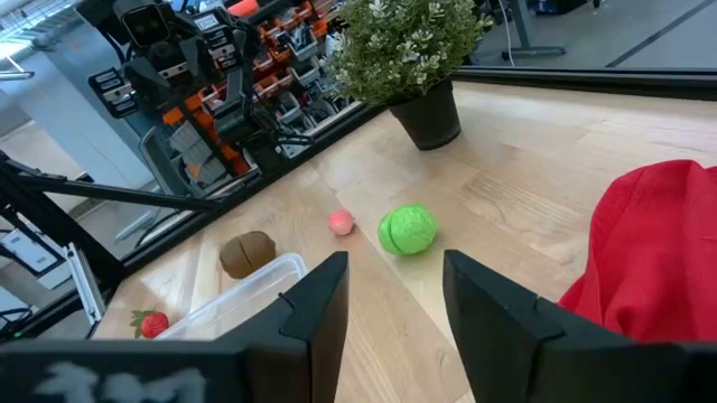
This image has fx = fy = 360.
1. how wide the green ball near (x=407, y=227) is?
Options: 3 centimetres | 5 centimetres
5 centimetres
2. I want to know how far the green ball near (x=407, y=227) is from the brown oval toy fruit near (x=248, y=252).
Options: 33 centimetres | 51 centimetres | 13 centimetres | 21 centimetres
21 centimetres
